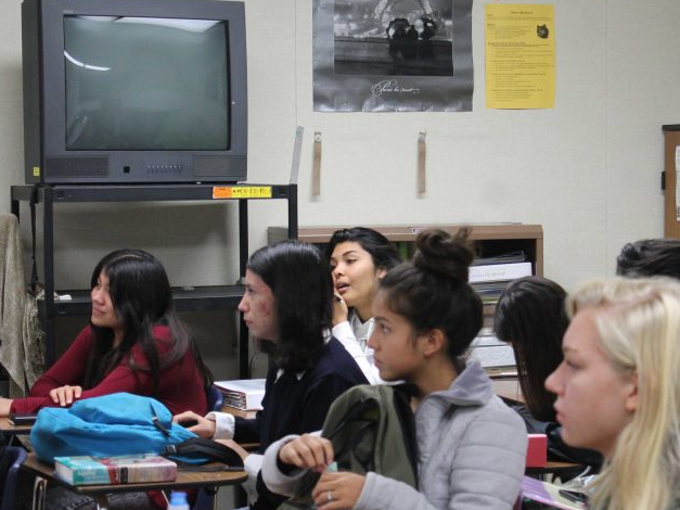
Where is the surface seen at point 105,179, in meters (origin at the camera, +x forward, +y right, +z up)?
(4.29, -0.84, 0.27)

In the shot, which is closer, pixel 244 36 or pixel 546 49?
pixel 244 36

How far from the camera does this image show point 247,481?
9.30 ft

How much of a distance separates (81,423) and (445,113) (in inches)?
104

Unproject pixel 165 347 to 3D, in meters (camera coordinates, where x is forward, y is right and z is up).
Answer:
(3.73, -0.55, -0.29)

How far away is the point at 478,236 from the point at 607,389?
336cm

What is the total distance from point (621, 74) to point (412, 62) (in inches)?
41.2

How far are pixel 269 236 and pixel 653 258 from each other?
262cm

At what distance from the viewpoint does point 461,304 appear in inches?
90.6

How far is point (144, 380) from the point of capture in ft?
12.1

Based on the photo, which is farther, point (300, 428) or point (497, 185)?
point (497, 185)

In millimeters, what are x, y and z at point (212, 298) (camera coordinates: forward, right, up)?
(4414, -477, -164)

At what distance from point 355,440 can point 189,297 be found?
2269 mm

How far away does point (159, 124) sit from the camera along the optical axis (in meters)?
4.35

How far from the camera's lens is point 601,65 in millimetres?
5392

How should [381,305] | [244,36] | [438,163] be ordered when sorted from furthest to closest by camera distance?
1. [438,163]
2. [244,36]
3. [381,305]

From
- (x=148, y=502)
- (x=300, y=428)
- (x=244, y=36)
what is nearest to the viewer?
(x=300, y=428)

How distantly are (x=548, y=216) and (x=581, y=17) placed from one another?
0.92 metres

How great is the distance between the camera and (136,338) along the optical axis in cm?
379

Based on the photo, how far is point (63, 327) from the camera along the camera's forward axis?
4.73 meters

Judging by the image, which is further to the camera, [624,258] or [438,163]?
[438,163]

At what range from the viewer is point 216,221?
16.2 ft

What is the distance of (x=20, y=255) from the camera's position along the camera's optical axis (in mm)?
4409
